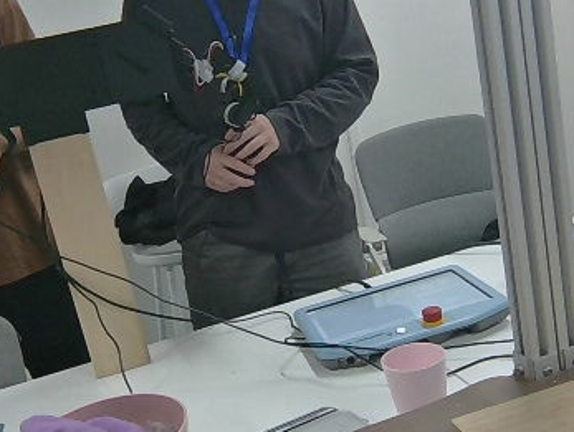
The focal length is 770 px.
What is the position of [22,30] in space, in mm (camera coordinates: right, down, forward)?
(-563, -394, 1647)

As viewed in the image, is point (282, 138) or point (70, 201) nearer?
point (70, 201)

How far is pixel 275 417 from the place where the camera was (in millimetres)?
994

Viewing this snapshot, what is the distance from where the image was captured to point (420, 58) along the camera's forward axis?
276.3 cm

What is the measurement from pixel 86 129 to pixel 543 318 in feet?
2.496

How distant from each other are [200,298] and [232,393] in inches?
22.05

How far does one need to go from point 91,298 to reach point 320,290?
0.560 m

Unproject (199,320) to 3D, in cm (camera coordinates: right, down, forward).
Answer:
(-19.0, 22.6, 165.7)

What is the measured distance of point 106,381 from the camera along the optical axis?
123.7cm

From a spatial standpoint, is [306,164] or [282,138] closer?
[282,138]

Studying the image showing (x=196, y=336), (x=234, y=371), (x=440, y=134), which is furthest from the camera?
(x=440, y=134)

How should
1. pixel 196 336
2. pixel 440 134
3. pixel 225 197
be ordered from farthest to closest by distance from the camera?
pixel 440 134 > pixel 225 197 > pixel 196 336

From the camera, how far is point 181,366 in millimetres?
1226

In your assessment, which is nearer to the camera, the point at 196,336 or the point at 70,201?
the point at 70,201

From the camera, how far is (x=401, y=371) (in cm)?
87.3

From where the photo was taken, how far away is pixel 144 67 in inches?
47.08

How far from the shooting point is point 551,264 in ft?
2.360

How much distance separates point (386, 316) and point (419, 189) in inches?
49.15

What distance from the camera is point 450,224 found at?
7.708 ft

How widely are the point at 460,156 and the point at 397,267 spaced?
15.60 inches

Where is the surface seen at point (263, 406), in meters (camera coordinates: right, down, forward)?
(-0.031, 0.258, 1.032)

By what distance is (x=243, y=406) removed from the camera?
104.4 cm

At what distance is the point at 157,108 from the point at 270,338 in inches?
20.19
